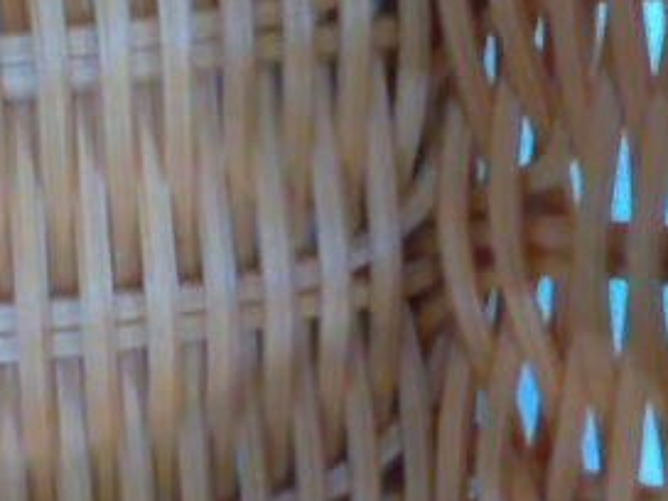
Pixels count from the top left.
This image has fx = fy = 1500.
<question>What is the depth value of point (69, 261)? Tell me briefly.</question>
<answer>Measured from the camera, point (69, 261) is 0.140 m away.</answer>
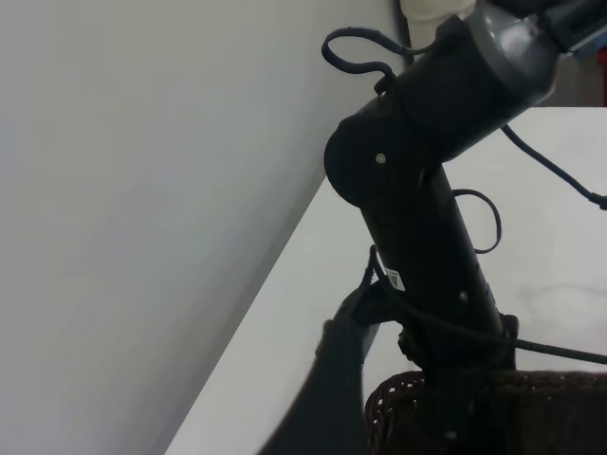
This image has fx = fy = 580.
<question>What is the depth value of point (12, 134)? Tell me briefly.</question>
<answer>Measured from the camera, point (12, 134) is 0.528 m away.</answer>
